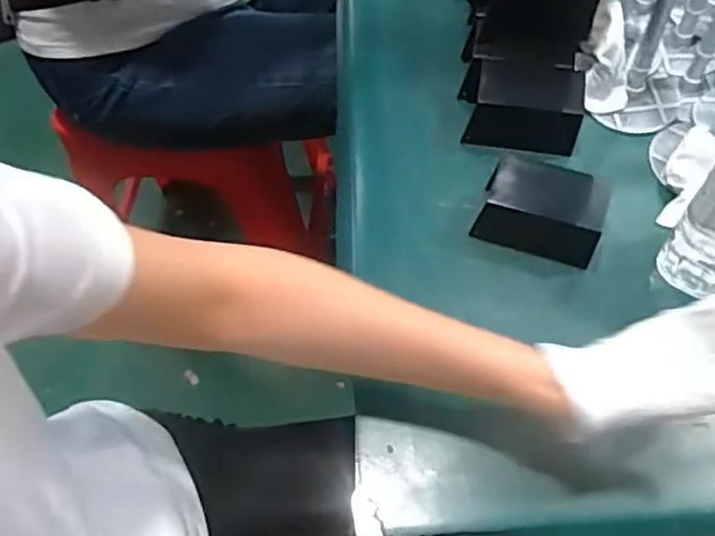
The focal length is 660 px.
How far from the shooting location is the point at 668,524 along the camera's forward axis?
1.482 feet

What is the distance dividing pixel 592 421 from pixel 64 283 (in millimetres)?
295

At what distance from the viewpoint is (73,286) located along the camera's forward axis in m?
0.32

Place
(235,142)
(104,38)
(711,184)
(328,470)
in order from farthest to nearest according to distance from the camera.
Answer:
(235,142), (104,38), (328,470), (711,184)

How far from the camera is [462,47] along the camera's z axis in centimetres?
68.5

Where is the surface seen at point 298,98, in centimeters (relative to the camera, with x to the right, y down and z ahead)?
(-7.1, -20.9, 82.9)

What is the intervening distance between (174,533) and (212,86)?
53.6 centimetres

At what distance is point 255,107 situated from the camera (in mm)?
846

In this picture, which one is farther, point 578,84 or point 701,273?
point 578,84

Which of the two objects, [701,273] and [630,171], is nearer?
[701,273]

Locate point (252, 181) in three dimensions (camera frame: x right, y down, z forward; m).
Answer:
(-0.168, -0.141, 1.096)

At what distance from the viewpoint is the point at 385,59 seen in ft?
2.35

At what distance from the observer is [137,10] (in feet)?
2.61

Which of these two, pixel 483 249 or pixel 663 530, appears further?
pixel 483 249

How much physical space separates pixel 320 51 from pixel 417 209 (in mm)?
292

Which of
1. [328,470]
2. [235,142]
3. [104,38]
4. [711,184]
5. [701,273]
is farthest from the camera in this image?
[235,142]

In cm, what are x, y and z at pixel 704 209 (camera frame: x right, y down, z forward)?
(24.6, -4.2, 45.2)

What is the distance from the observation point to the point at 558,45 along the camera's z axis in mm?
593

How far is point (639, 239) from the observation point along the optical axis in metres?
0.55

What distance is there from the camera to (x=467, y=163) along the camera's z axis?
608 mm

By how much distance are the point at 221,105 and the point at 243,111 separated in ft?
0.09

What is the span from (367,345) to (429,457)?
116 millimetres

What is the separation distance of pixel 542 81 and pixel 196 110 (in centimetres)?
45.6
